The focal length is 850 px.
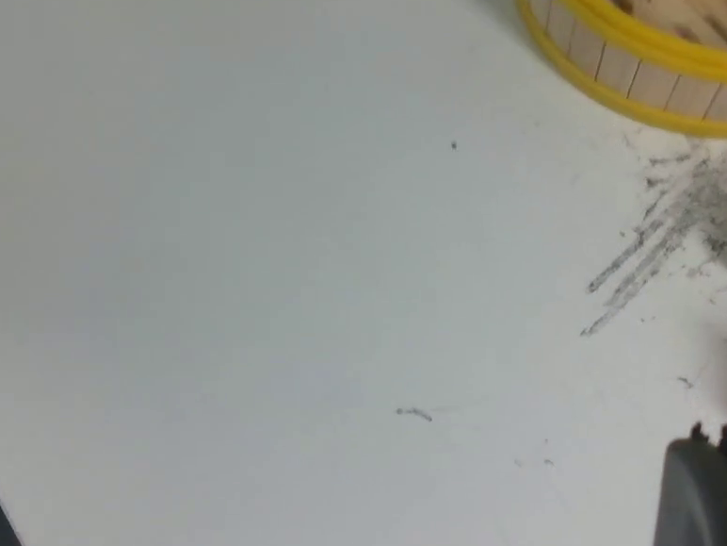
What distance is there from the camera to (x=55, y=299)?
44.3 centimetres

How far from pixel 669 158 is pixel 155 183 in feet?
0.862

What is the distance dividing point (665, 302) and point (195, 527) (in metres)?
0.239

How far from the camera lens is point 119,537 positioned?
39.5cm

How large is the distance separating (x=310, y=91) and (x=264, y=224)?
0.264 feet

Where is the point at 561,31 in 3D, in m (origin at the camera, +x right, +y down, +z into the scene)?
(0.096, -0.116, 0.415)

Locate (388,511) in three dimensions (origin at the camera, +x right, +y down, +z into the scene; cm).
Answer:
(1.1, 10.6, 37.9)

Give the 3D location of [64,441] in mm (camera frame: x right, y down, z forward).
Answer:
(-145, 82, 415)

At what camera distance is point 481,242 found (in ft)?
1.365

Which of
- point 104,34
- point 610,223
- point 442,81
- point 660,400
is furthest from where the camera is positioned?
point 104,34

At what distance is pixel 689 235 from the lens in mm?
400

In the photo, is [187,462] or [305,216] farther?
[305,216]

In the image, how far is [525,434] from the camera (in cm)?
38.0

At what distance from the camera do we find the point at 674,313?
388mm

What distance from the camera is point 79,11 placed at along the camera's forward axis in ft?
1.673

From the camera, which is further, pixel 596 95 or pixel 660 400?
pixel 596 95

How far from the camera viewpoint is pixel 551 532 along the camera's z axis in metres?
0.364

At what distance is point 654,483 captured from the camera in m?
0.364

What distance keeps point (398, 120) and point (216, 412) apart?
0.176 m

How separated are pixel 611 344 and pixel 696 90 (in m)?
0.119

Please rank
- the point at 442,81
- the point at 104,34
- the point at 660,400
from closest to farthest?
1. the point at 660,400
2. the point at 442,81
3. the point at 104,34
